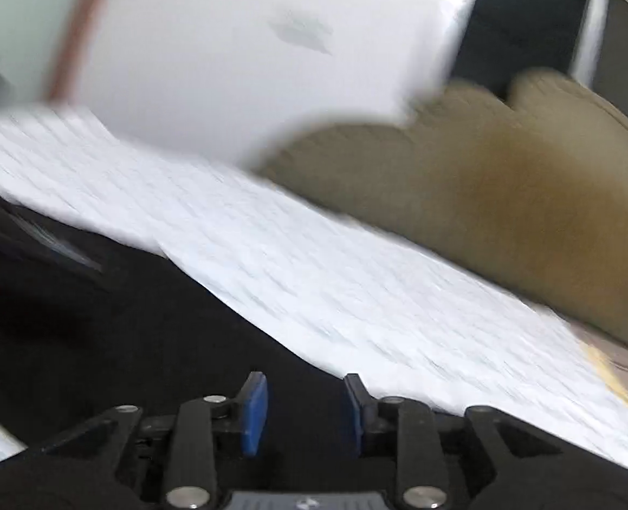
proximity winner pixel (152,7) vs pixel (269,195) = Pixel (269,195)
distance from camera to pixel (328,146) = 1.183 m
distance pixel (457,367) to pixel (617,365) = 0.912 m
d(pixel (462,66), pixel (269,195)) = 0.859 m
